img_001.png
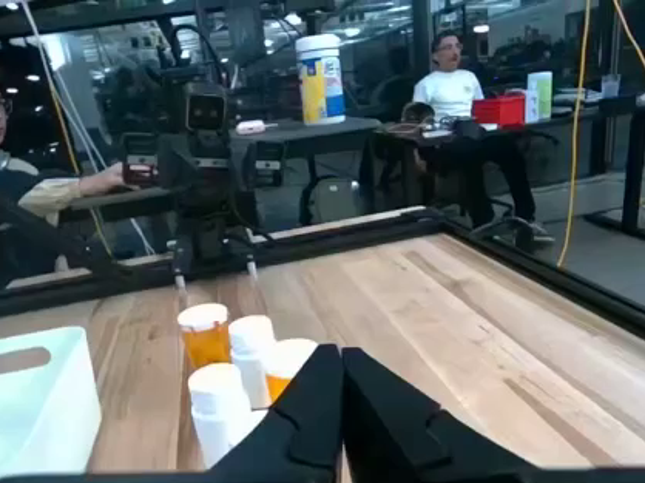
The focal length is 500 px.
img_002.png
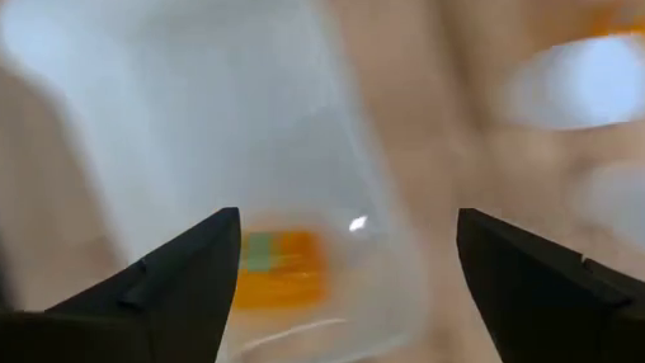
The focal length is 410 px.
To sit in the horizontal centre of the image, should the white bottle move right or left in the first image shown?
Right
